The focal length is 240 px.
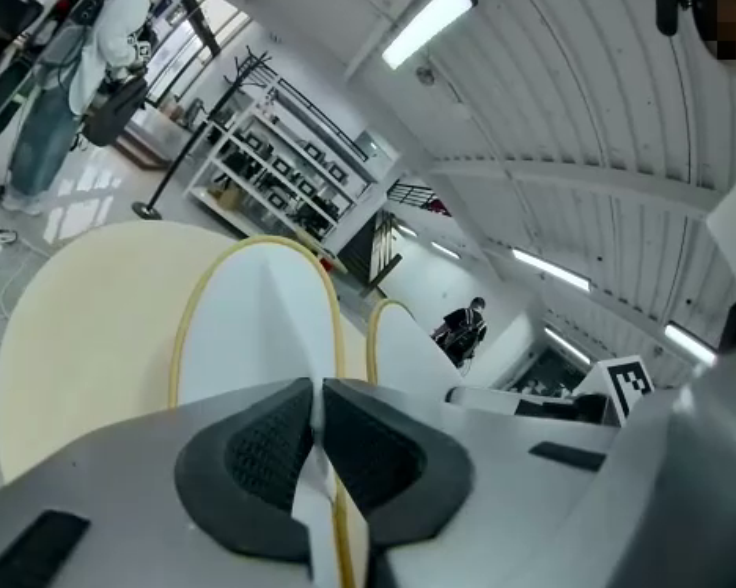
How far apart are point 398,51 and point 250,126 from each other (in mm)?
2177

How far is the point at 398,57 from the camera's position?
1558 mm

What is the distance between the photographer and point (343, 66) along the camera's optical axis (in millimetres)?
2592

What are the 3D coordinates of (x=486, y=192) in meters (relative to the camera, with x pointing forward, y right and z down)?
(3.430, 1.901, -1.514)

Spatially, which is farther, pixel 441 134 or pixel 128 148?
pixel 441 134

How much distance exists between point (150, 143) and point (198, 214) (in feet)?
5.273

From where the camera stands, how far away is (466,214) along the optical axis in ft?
14.413

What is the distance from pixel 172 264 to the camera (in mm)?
378

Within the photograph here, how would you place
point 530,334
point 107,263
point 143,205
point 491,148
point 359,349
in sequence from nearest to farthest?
point 107,263 → point 359,349 → point 143,205 → point 491,148 → point 530,334

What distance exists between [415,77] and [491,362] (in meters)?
5.358

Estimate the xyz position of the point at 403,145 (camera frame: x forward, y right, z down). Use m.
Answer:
(3.433, 0.652, -2.362)

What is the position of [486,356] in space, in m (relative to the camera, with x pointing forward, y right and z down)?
(4.943, 2.515, 1.327)

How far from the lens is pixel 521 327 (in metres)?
4.992

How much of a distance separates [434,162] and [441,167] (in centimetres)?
25.9

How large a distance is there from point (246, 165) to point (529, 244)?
4.606 metres

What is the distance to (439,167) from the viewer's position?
11.524ft

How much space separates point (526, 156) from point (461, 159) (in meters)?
1.137

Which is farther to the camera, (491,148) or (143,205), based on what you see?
(491,148)

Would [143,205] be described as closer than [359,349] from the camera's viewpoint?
No

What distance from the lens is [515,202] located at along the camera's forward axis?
308.1cm

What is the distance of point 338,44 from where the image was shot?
7.145ft

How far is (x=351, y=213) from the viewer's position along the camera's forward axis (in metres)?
3.544

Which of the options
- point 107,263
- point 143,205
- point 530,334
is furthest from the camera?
point 530,334
